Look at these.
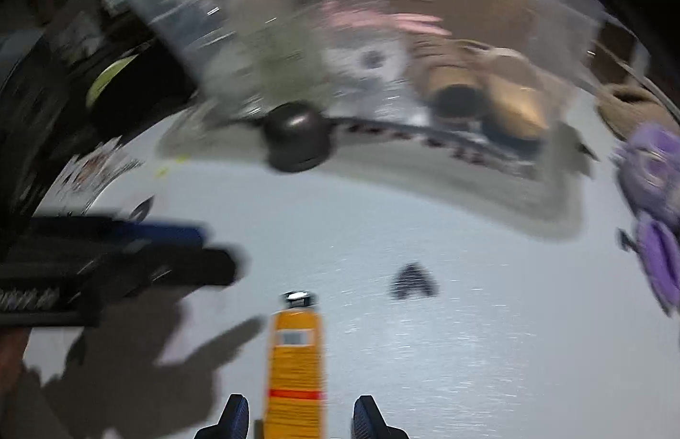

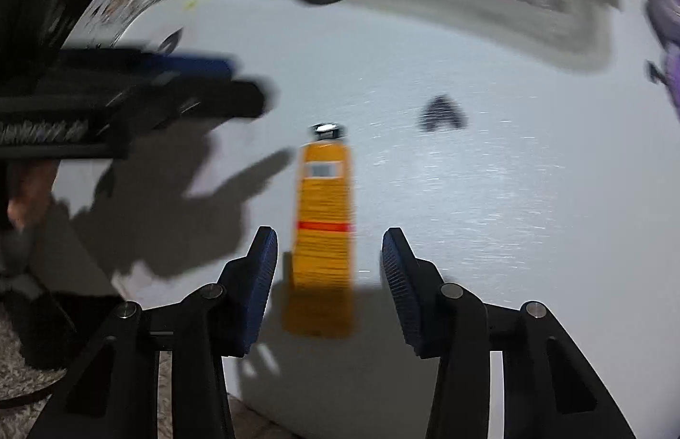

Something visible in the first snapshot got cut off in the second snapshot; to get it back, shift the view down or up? Up.
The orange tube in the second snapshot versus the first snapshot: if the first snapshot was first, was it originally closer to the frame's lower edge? Yes.
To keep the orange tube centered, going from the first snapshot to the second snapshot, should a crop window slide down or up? Up.
